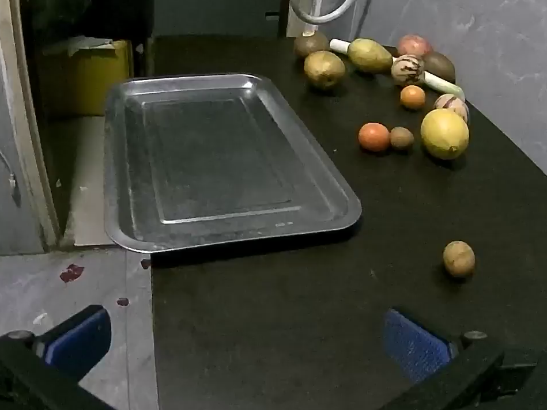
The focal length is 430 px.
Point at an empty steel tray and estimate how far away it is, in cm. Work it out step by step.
Location: (140, 129)
Edges: (103, 171), (322, 148)
Size in pixels = √((322 - 103)² + (171 - 148)²) = 220 px
Real size ≈ 20.8 cm
Depth = focal length × real size / size in pixels = 430 × 20.8 / 220 = 40.7 cm
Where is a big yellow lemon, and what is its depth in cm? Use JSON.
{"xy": [444, 133], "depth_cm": 41.7}
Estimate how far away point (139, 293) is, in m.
1.18
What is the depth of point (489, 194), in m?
0.41
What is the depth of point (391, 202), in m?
0.38
